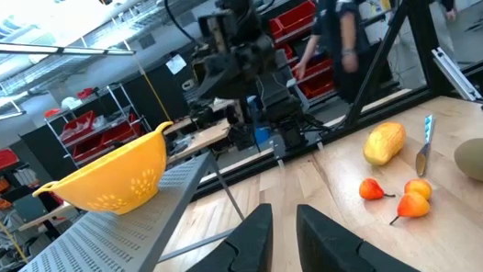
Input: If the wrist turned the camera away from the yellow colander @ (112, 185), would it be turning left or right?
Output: Right.
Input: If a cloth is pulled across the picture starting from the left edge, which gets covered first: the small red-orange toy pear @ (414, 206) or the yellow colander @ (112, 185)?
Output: The yellow colander.
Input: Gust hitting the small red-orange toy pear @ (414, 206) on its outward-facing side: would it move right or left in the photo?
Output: Left.
